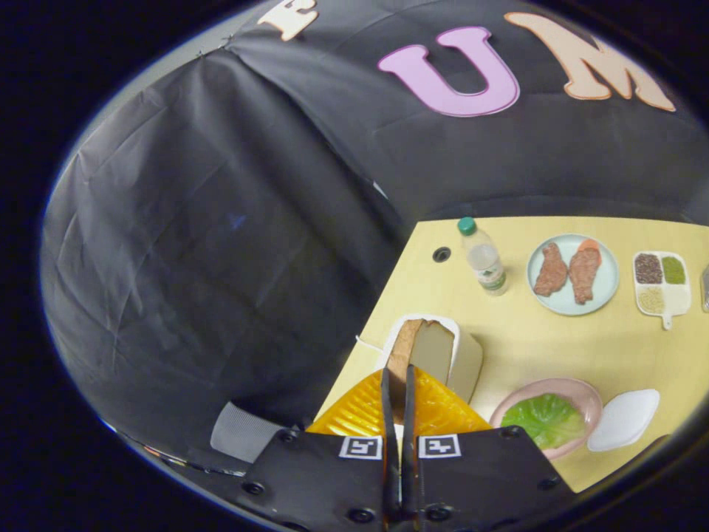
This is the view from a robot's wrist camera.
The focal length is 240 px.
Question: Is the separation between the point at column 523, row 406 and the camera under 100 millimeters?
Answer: no

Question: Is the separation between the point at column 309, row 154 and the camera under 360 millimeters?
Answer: no

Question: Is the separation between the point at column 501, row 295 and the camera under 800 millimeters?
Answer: yes

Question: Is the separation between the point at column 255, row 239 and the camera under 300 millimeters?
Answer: no

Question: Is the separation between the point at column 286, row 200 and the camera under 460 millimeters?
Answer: no

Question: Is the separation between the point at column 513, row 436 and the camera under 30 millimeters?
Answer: no

